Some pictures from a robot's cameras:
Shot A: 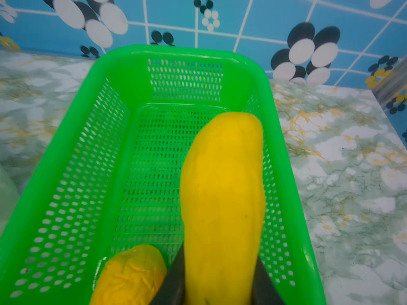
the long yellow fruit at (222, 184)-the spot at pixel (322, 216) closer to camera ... The long yellow fruit at (222, 184)
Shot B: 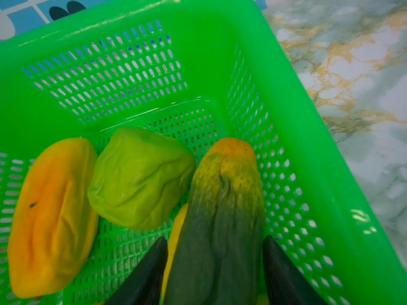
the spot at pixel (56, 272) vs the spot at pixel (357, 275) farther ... The spot at pixel (56, 272)
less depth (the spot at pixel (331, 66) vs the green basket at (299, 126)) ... The green basket at (299, 126)
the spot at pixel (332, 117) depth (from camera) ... 17.0 centimetres
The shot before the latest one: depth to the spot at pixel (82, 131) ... 21.7 centimetres
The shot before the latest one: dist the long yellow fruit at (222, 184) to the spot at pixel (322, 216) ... 26.6 centimetres
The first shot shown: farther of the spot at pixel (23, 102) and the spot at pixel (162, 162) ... The spot at pixel (23, 102)
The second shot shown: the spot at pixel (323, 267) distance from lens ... 8.0 centimetres
